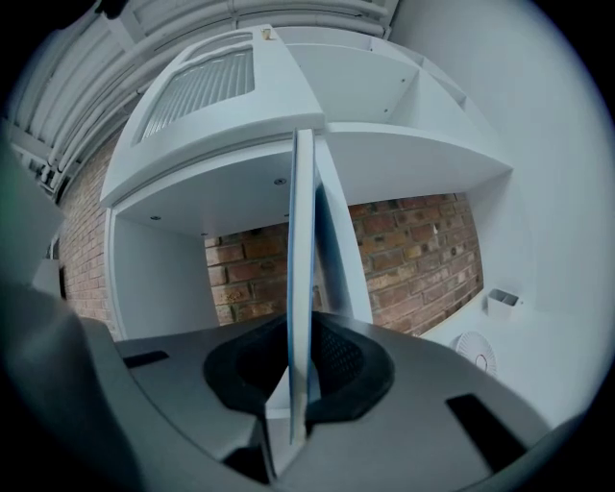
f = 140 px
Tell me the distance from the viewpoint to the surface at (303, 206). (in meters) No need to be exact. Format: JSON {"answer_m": 0.08}
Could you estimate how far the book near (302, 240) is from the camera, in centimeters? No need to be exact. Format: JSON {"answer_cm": 8}
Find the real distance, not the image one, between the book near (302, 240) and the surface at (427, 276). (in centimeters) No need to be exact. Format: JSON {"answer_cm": 56}
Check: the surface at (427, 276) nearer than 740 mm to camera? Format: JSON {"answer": true}
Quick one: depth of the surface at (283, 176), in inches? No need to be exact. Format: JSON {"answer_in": 6}
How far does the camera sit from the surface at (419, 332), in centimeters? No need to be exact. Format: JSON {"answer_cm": 39}
